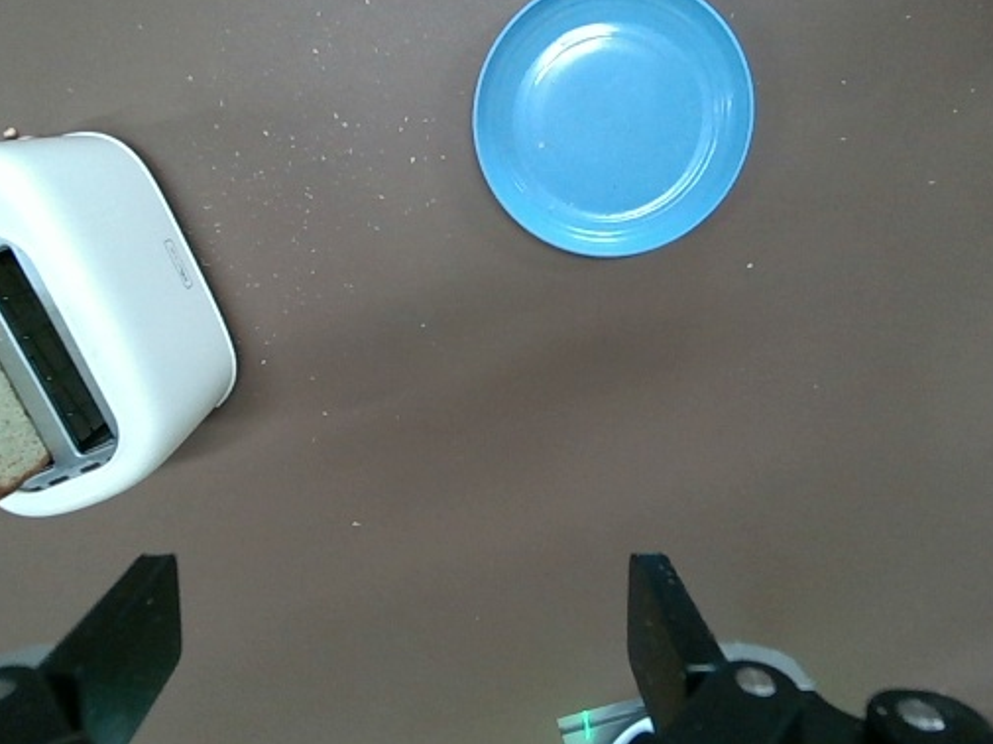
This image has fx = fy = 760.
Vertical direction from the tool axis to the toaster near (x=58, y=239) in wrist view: up
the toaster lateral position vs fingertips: 21.4 cm to the left
